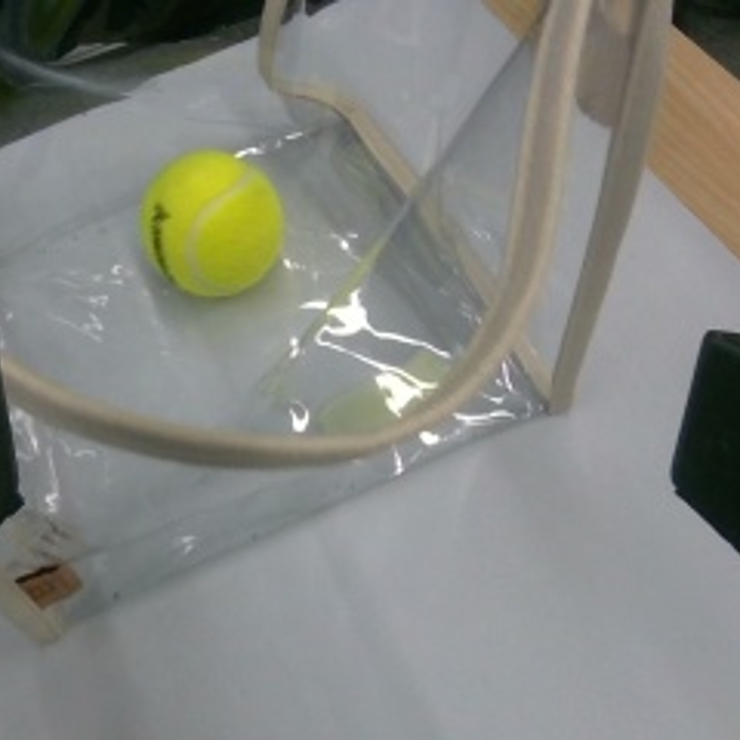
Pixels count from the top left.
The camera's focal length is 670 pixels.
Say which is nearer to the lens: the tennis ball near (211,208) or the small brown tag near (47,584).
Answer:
The small brown tag
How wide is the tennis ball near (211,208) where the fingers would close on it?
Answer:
6.5 centimetres
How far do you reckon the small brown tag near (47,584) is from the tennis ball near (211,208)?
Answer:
17.0 centimetres
